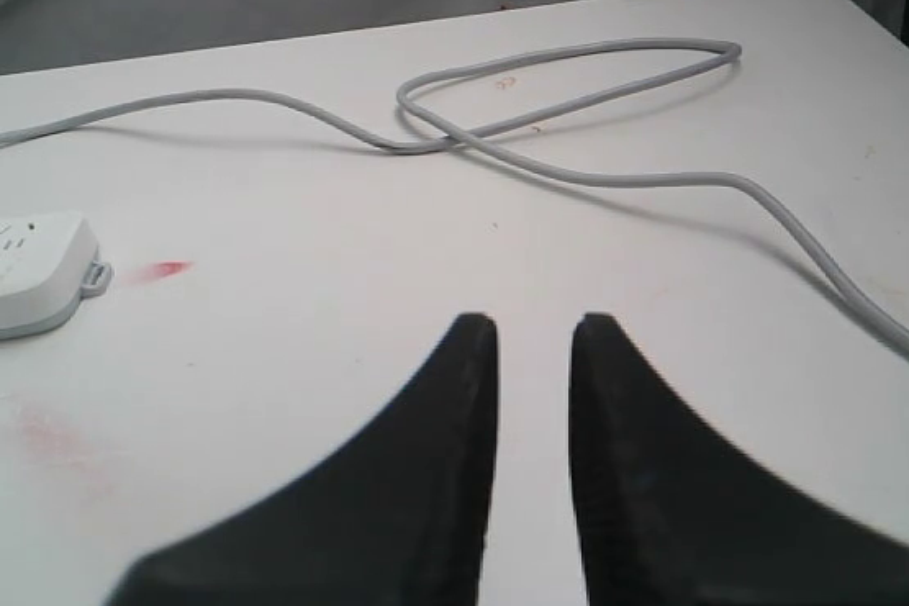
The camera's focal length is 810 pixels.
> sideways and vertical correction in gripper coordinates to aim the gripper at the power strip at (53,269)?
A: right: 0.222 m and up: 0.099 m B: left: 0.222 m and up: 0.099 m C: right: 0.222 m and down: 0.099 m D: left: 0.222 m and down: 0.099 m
D
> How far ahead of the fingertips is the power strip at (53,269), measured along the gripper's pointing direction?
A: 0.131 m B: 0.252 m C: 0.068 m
B
